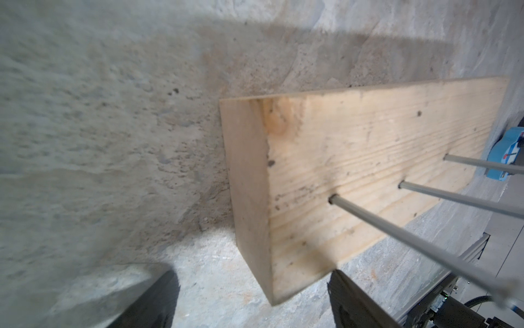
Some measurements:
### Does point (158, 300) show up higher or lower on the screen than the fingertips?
lower

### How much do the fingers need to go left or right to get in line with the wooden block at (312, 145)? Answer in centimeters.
1.9 to the right

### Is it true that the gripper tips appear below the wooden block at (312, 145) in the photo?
yes

